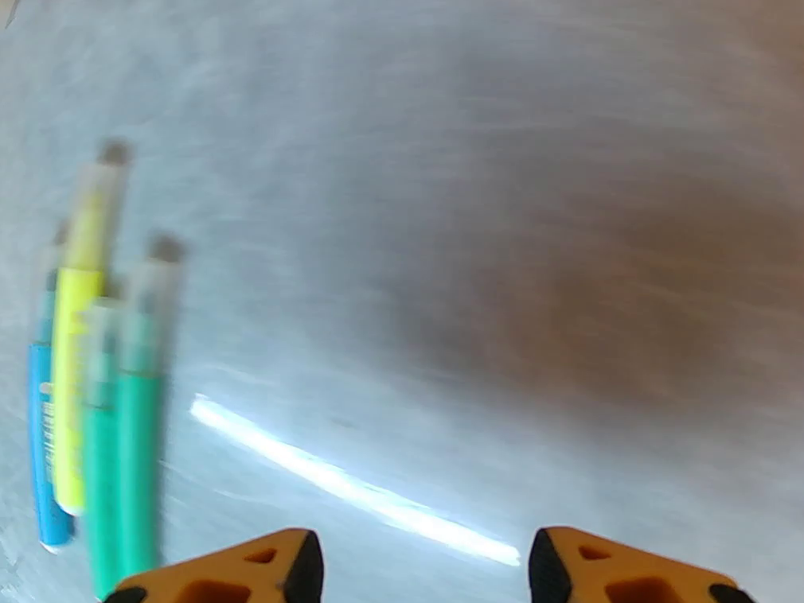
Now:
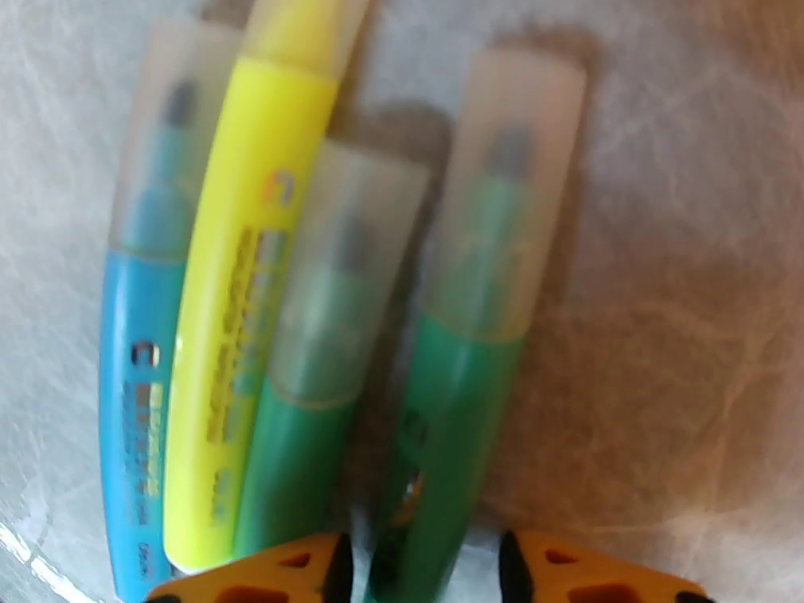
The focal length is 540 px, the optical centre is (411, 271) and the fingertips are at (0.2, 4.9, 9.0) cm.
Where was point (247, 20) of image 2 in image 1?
[66, 247]
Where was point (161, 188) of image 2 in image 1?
[47, 316]
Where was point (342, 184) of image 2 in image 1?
[101, 316]
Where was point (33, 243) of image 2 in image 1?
out of view
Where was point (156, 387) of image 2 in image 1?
[48, 403]
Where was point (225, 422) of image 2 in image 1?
[74, 421]
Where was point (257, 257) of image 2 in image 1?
[77, 347]
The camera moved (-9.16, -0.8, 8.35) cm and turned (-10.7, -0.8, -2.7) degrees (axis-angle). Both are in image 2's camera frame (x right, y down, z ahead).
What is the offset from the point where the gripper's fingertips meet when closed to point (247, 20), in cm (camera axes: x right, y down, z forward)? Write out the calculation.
In image 1: (66, 247)
Lens distortion: too large to triangulate
Depth ≈ 7.4 cm
Right of the camera ≈ -2.6 cm
Down from the camera ≈ -4.0 cm
Offset = (right, down, depth) - fingertips = (-2.6, -4.0, 7.4) - (0.2, 4.9, 9.0) = (-2.8, -8.9, -1.6) cm
Between the fingers? no
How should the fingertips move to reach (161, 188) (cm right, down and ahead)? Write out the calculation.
In image 1: (47, 316)
Lens distortion: too large to triangulate
Depth ≈ 7.2 cm
Right of the camera ≈ -3.7 cm
Down from the camera ≈ -1.2 cm
Offset = (right, down, depth) - fingertips = (-3.7, -1.2, 7.2) - (0.2, 4.9, 9.0) = (-3.9, -6.1, -1.8) cm
Between the fingers? no
